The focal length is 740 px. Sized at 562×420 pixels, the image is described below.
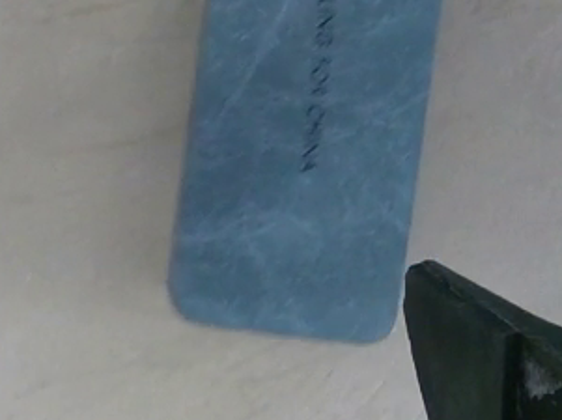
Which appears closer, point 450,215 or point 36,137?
point 36,137

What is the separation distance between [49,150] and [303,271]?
9.1cm

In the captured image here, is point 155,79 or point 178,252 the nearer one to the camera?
point 178,252

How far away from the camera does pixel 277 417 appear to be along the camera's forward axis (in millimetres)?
246

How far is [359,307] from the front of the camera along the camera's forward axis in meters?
0.21

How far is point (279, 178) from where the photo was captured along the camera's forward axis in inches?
8.16

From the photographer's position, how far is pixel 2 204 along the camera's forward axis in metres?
0.23

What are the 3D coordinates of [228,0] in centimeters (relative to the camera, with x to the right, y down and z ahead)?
(-1.5, -5.8, 20.3)

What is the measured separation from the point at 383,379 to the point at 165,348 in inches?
2.91

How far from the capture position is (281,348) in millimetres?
245

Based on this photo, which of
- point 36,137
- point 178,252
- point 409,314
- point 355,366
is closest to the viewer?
point 409,314

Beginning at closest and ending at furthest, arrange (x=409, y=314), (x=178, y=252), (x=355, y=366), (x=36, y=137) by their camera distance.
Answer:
1. (x=409, y=314)
2. (x=178, y=252)
3. (x=36, y=137)
4. (x=355, y=366)

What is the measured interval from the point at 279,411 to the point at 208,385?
0.03 m

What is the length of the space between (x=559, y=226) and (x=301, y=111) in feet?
0.35

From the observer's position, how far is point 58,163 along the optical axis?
23.0 centimetres

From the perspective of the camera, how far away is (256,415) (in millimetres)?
245

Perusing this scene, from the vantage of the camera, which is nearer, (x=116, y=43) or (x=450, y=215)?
(x=116, y=43)

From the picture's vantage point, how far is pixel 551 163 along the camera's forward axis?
10.11 inches

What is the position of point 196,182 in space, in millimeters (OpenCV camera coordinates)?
(-24, -8, 204)

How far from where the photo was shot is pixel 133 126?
234 millimetres

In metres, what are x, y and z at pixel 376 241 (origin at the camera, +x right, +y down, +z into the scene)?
(0.026, 0.009, 0.212)
